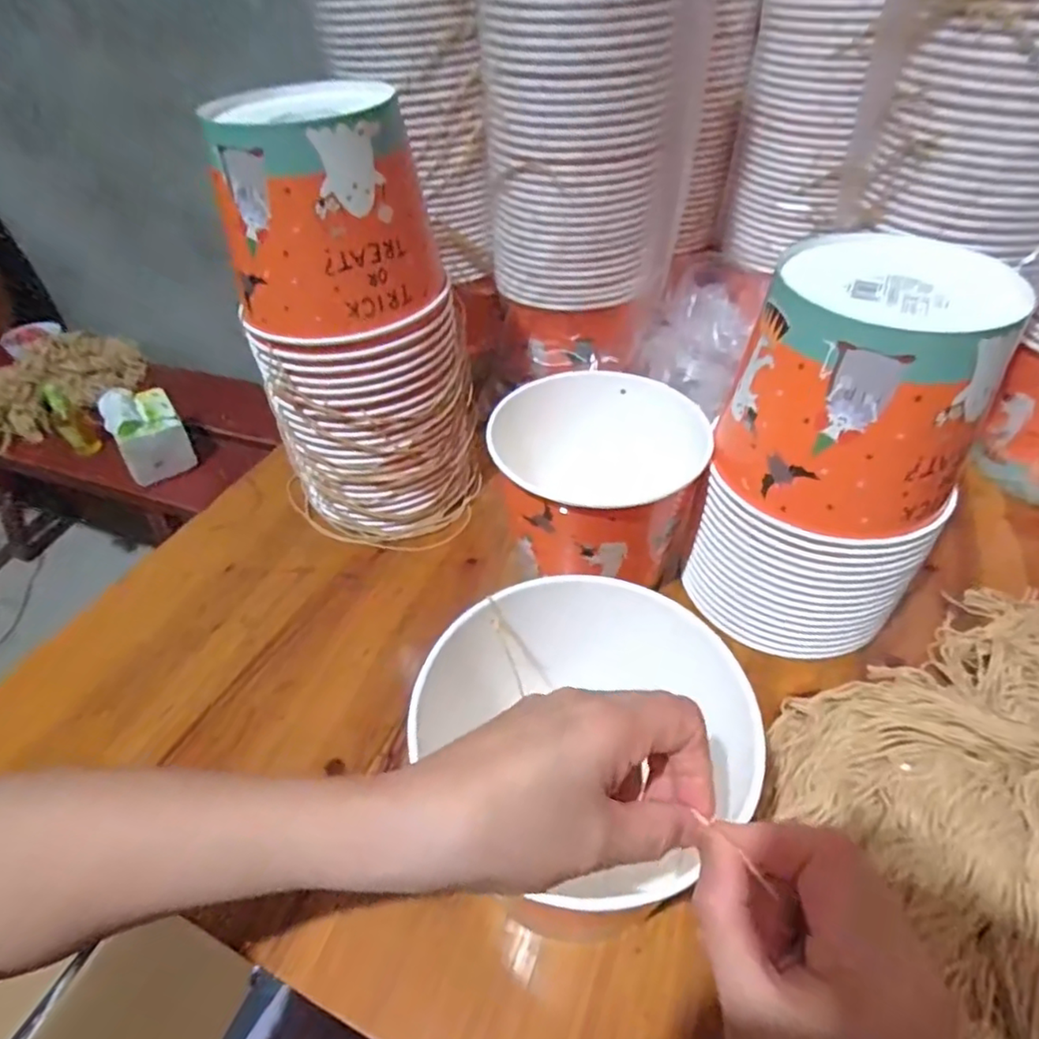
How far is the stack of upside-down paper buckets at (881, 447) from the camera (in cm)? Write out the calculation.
Edges: (926, 238), (760, 653)
Physical span: about 30.8 cm
Span in pixels = sqrt((926 - 760)^2 + (653 - 238)^2) = 447 px
Focal length: about 610 px
Depth = focal length * physical span / span in pixels = 610 * 30.8 / 447 = 42.0 cm
